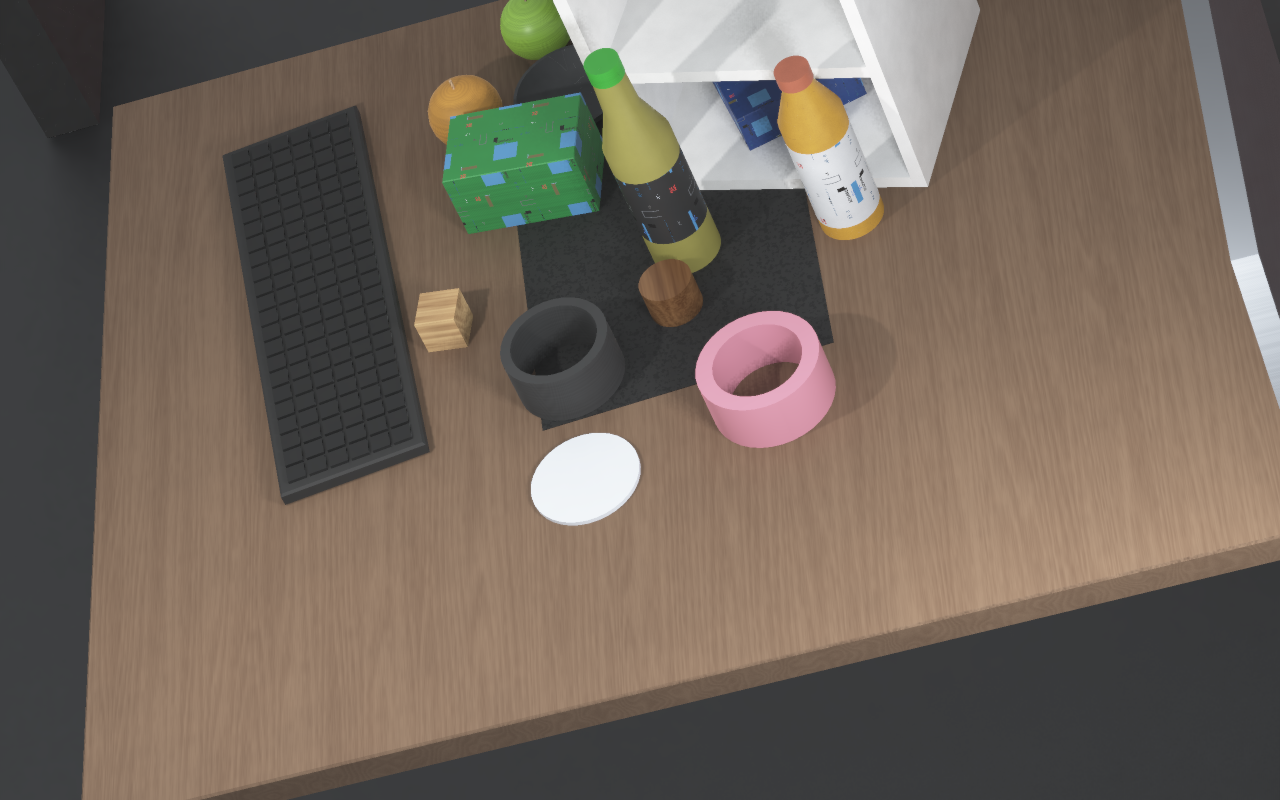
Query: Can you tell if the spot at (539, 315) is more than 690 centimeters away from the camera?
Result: No.
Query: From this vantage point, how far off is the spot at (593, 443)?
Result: 369 centimeters.
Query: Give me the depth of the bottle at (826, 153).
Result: 368 centimeters.
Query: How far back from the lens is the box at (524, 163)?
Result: 384 centimeters.
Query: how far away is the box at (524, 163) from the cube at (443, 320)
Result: 16 centimeters.
